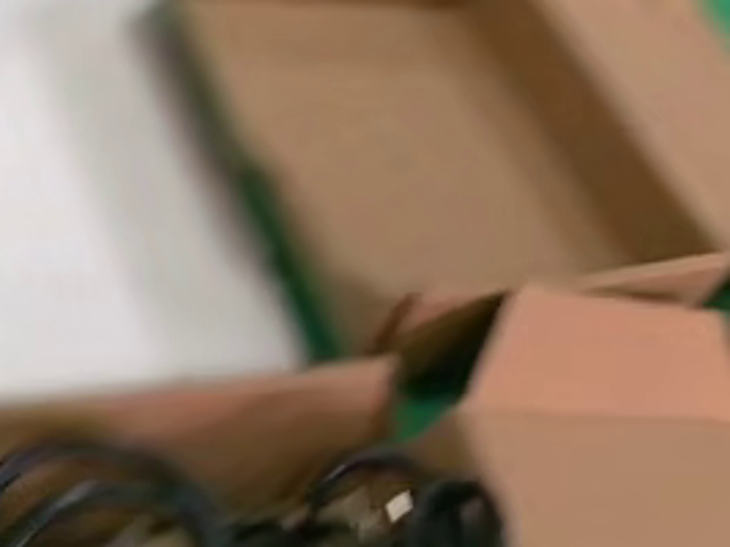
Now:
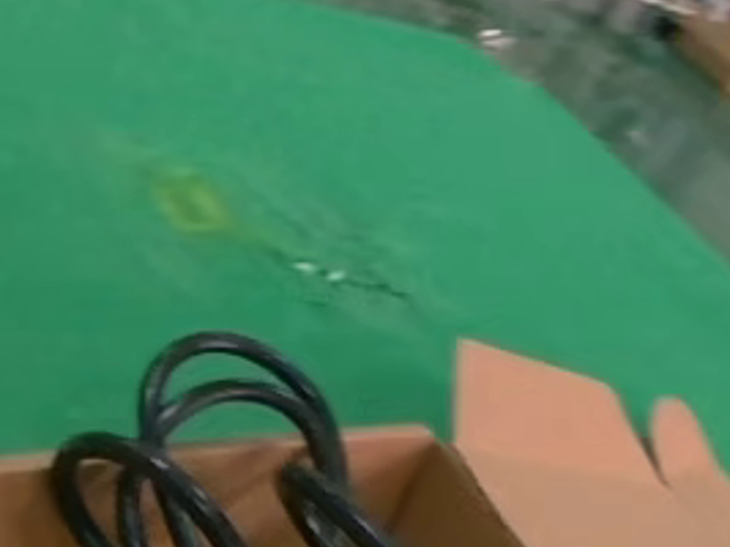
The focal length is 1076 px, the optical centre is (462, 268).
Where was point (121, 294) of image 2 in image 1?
out of view
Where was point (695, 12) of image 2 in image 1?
out of view
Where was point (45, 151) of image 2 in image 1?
out of view
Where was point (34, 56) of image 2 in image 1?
out of view
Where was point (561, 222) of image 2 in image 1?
out of view
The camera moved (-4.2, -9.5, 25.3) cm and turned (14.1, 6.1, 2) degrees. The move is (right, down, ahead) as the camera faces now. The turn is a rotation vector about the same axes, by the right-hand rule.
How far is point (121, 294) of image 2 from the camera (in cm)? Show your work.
Match in image 1: out of view, so can't triangulate
Depth ~ 43.5 cm
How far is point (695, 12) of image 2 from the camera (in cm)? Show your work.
Match in image 1: out of view, so can't triangulate
Depth ~ 503.5 cm
